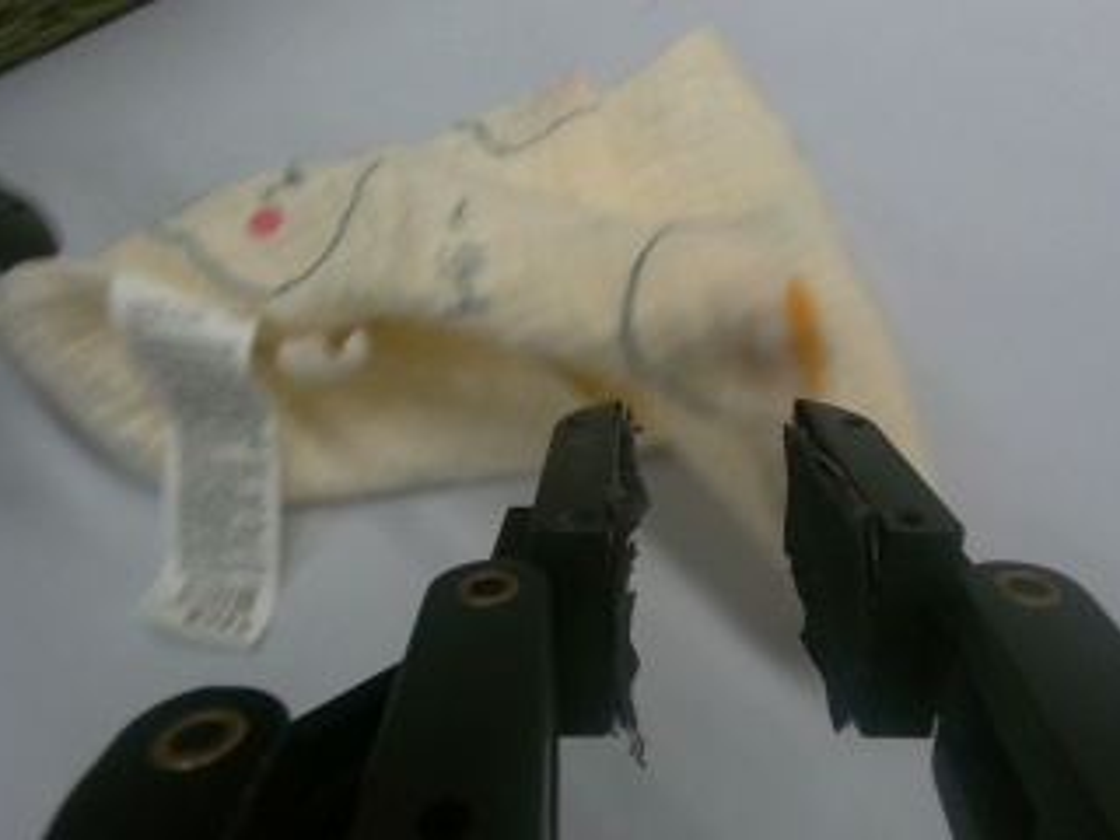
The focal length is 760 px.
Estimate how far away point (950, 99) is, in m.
0.26
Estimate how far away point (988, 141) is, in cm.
24.7
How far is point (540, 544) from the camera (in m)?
0.07
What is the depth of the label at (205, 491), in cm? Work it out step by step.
True size ≈ 8.0 cm
Endpoints: (186, 299), (220, 640)
Size in the image = √((220 − 186)² + (640 − 299)²) = 343 px
Distance = focal length × true size ÷ size in the image = 760 × 8.0 ÷ 343 = 17.7 cm
